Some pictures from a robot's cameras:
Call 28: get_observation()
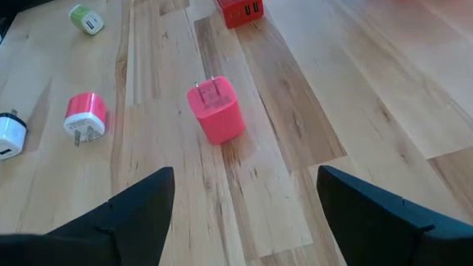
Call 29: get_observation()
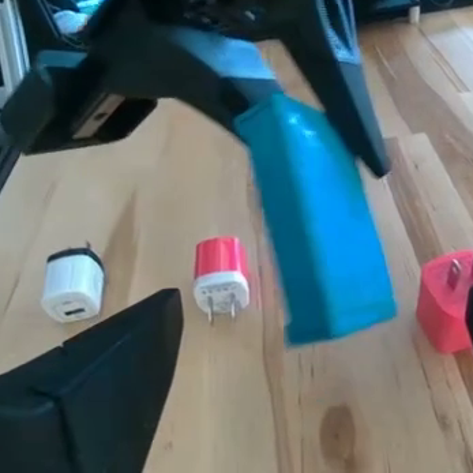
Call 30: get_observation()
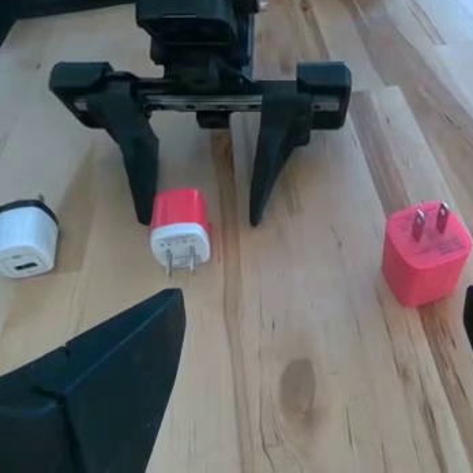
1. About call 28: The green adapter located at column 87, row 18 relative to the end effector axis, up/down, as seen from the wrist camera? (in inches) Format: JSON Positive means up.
{"up_in": 2.8}
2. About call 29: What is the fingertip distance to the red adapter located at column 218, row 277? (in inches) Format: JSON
{"value_in": 5.7}
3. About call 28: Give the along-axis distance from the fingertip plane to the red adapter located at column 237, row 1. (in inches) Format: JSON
{"value_in": 8.8}
